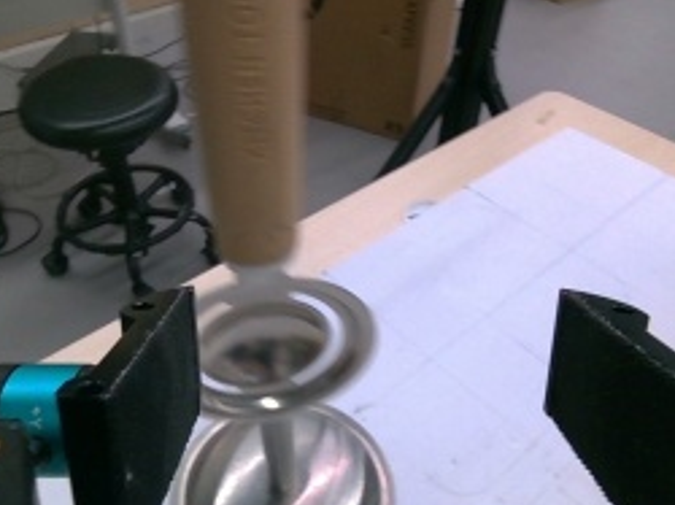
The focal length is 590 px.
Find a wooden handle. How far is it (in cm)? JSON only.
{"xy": [244, 22], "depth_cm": 10.7}
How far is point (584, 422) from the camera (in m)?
0.095
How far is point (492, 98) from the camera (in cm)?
152.6
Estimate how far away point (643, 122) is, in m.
1.907
